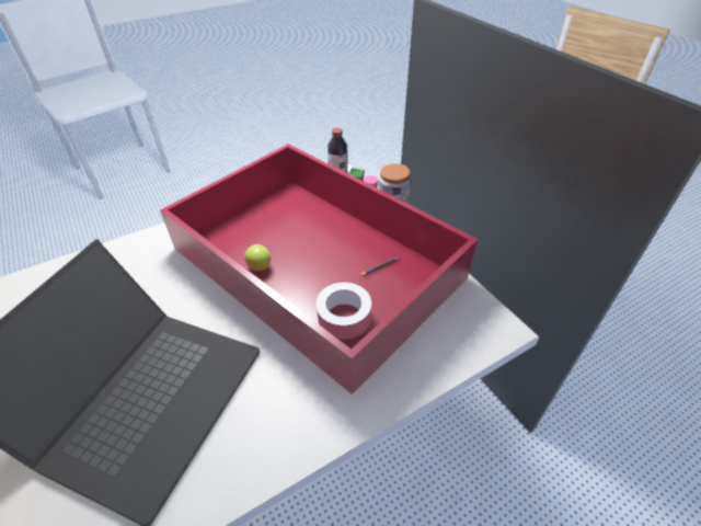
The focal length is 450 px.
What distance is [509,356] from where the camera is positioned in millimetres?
904

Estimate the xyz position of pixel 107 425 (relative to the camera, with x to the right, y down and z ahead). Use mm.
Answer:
(-421, 283, 784)

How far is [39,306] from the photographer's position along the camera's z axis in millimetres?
760

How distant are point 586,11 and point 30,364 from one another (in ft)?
7.514

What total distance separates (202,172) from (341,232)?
1.706 m

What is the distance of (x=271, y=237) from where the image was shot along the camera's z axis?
114.8 centimetres

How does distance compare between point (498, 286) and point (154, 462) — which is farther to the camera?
point (498, 286)

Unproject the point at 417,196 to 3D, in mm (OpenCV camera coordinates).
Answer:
(229, -225, 1531)

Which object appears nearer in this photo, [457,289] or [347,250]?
[457,289]

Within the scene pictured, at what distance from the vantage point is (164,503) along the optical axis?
70.3cm

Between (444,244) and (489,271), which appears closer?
(444,244)

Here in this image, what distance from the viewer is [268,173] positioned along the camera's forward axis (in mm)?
1232

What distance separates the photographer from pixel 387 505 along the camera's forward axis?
1327 millimetres

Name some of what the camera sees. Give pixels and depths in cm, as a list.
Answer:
- laptop (111, 386): 83.9 cm
- bottle (337, 150): 124.5 cm

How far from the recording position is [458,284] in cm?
101.1

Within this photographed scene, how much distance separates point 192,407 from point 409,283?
519 millimetres

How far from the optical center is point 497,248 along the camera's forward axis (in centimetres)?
127.5

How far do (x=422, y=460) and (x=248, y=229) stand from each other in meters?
0.897
